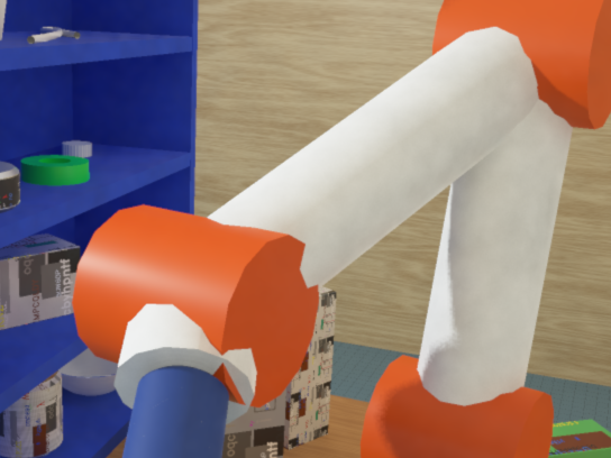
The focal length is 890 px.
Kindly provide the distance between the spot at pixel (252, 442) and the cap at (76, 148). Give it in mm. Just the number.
401
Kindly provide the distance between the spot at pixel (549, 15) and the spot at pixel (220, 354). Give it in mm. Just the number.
345
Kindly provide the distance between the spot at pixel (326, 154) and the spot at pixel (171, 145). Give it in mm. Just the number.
548
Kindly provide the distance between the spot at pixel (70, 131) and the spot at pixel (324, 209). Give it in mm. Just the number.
647
